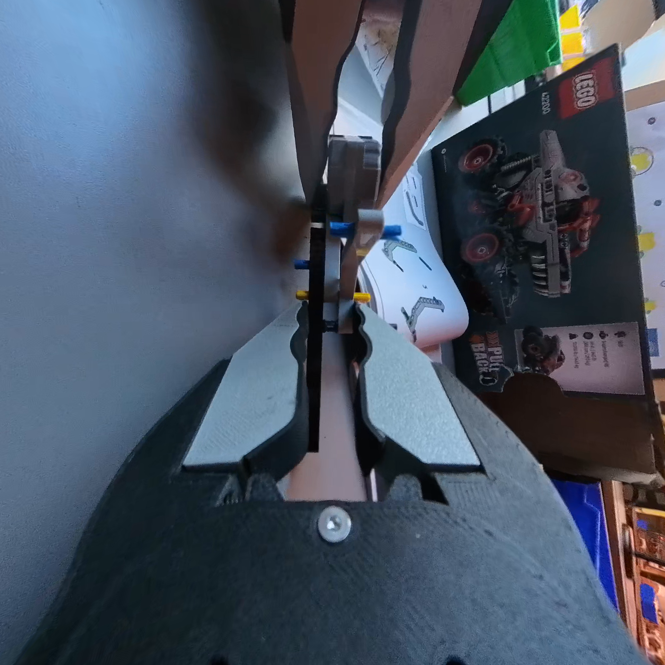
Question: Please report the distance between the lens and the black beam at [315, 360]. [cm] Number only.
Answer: 14

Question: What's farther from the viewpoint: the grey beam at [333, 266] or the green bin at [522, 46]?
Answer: green bin

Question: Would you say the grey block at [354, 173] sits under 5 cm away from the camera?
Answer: nope

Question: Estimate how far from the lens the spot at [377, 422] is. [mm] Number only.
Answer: 73

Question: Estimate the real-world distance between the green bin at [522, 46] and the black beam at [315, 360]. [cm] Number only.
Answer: 41

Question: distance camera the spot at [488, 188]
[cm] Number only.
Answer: 26

